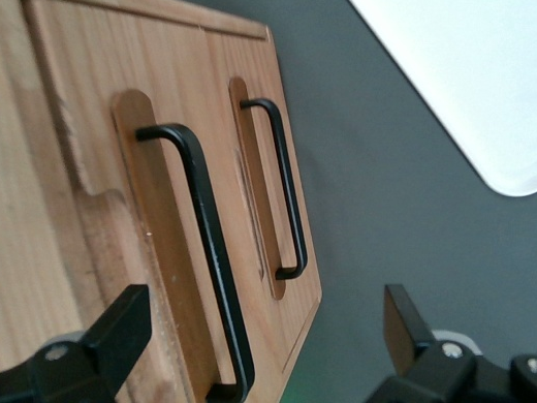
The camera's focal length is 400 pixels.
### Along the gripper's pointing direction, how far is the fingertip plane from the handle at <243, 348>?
approx. 2 in

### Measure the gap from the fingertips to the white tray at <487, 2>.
approx. 14 in

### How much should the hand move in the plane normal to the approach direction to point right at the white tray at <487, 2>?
right: 8 in and up: 7 in

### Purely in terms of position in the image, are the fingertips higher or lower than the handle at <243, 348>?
higher

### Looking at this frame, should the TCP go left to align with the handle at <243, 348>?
yes

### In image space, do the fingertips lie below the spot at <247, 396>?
no

